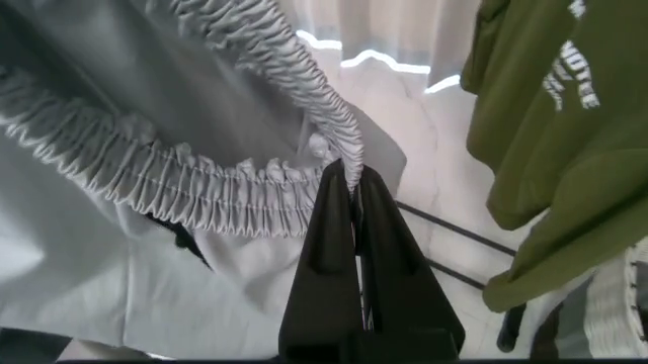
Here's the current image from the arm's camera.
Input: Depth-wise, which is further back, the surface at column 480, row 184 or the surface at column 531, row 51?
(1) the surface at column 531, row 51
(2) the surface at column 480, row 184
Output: (2)
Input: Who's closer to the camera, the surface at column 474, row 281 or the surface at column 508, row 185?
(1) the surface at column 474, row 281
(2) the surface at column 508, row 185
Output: (2)
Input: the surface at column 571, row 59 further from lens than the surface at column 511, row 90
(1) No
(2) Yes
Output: (1)
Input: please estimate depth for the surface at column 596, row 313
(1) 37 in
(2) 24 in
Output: (2)
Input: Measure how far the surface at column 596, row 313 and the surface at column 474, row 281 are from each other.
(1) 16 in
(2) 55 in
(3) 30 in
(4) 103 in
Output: (1)
